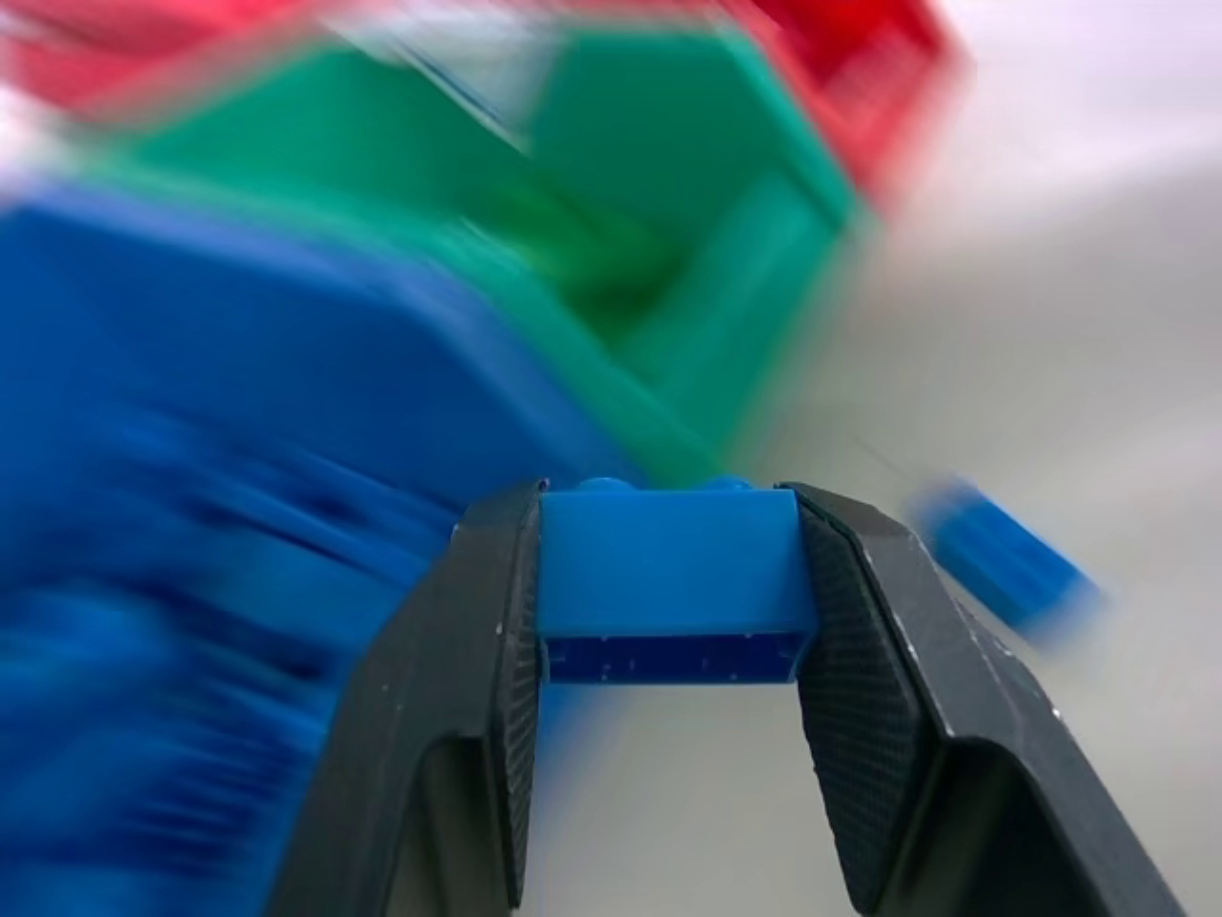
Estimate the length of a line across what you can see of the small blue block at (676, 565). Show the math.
Actual size ≈ 2.3 cm
Edges: (676, 491), (676, 682)
Apparent size = 682 − 491 = 191 px
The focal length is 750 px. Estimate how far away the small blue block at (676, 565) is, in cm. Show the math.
Depth = focal length × actual size / apparent size = 750 × 2.3 / 191 = 9.0 cm
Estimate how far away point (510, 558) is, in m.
0.078
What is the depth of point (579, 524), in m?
0.091
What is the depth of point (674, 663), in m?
0.089
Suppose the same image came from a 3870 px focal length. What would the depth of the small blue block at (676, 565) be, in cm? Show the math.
Depth = focal length × actual size / apparent size = 3870 × 2.3 / 191 = 46.6 cm
